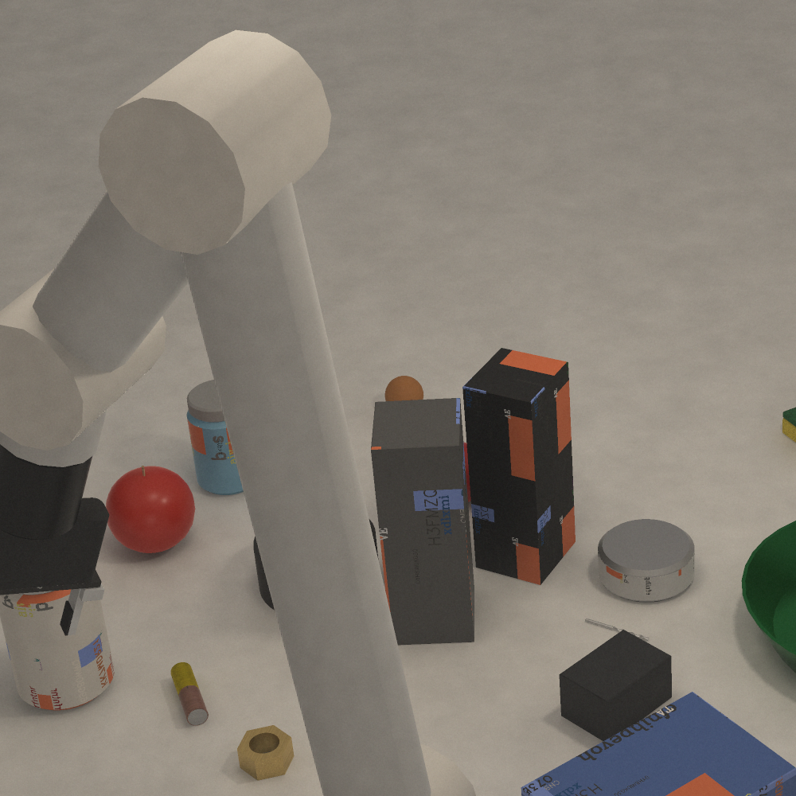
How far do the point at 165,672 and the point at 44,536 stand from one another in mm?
370

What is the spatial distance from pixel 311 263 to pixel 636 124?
21.05 inches

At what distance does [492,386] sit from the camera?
65.72 inches

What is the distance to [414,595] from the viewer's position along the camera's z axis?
1.658 meters

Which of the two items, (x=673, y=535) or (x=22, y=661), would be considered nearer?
(x=22, y=661)

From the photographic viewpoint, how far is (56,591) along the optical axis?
158.8 centimetres

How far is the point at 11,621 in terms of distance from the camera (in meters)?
1.603

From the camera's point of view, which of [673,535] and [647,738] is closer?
[647,738]

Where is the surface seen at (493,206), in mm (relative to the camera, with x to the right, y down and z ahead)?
(117, -236, 2407)

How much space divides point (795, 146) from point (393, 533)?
1.088m

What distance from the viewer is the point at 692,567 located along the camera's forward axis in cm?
171.5

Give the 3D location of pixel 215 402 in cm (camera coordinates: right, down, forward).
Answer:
(-17.5, 0.4, 186.5)

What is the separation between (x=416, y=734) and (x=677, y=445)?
2.263ft

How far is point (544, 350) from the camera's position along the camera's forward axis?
2097 millimetres

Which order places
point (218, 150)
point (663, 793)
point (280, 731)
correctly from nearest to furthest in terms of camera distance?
point (218, 150) → point (663, 793) → point (280, 731)

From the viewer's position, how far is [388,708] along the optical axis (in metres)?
1.265

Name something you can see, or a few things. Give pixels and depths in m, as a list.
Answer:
- battery [189, 693]: 1.626 m

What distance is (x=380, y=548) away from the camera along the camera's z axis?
1.812 m
